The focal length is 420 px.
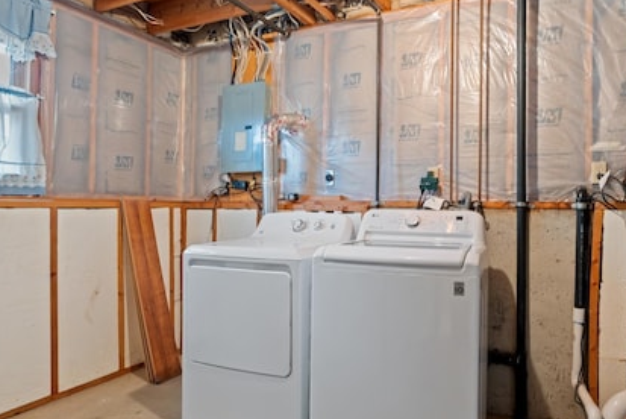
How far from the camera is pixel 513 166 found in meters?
2.23

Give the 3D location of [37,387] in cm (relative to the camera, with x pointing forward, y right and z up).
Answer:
(260, -153, -101)

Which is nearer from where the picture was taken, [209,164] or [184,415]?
[184,415]

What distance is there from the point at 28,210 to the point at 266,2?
1894 mm

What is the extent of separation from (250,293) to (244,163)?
137cm

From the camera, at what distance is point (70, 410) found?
2542mm

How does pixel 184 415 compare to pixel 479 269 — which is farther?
pixel 184 415

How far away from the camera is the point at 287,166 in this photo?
2.99 m

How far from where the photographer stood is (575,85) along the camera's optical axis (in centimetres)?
208

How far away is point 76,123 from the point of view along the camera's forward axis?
2.98m

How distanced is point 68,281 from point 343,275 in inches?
75.0

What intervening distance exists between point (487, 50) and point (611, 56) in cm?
63

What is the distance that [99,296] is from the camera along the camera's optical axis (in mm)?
2941

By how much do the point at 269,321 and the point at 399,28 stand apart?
1911mm

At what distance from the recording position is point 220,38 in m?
3.41

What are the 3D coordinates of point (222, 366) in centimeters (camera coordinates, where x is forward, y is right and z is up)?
(209, -42, -76)

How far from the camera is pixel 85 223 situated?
2876mm

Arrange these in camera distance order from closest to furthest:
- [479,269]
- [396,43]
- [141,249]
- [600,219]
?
[479,269] < [600,219] < [396,43] < [141,249]

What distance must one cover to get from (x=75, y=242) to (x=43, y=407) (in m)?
0.95

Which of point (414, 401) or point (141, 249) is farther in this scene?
point (141, 249)

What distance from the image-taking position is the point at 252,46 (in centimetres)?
320

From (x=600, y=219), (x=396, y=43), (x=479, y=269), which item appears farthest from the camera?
(x=396, y=43)

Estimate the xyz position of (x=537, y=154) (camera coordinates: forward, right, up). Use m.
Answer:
(2.16, 1.23, 0.30)
